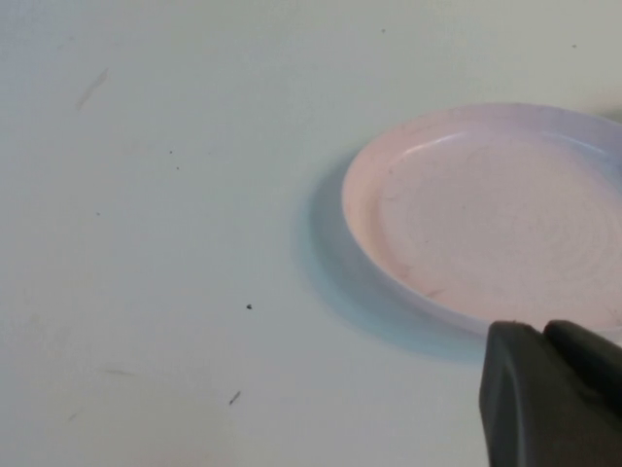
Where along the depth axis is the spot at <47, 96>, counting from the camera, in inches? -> 18.9 in.
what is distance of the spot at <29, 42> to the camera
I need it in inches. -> It's 22.2 in away.
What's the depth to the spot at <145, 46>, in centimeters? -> That's 53.5 cm.
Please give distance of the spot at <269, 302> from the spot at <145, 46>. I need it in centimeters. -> I get 34.3 cm.
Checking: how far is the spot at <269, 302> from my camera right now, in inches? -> 11.6 in or so.
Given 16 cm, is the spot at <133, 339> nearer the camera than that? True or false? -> false
